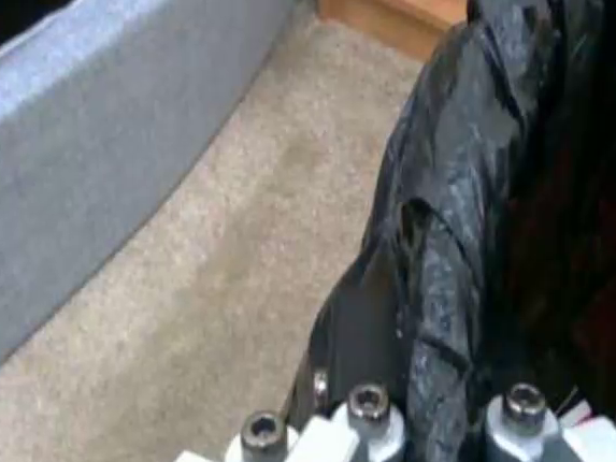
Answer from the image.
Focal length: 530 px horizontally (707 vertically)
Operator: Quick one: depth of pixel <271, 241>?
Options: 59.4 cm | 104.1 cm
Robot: 59.4 cm
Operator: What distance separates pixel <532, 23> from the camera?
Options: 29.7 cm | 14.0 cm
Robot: 14.0 cm
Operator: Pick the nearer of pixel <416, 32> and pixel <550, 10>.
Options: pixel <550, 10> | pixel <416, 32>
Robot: pixel <550, 10>
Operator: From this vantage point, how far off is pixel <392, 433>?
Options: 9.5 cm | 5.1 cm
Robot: 9.5 cm
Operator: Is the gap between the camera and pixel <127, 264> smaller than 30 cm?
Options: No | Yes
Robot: No
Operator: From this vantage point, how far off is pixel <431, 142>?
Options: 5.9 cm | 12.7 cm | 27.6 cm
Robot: 12.7 cm
